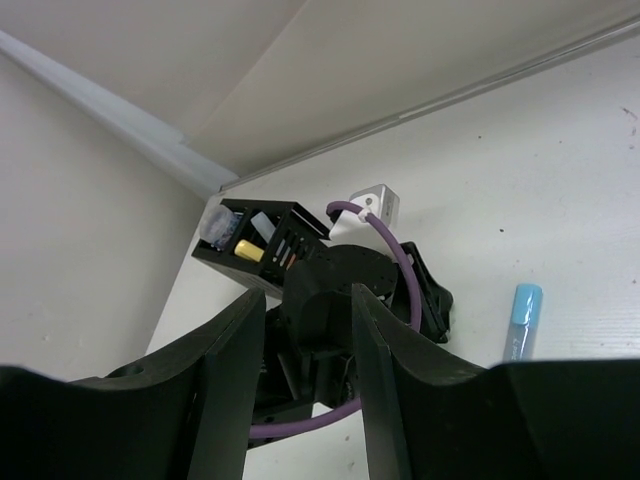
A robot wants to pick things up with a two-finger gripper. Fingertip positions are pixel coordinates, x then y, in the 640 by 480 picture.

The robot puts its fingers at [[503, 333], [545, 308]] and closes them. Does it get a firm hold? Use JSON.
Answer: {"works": false, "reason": "slips"}

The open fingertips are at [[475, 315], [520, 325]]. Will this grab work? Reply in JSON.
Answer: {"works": false, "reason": "finger_hits_object"}

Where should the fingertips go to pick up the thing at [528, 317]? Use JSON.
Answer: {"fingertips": [[500, 317], [550, 325]]}

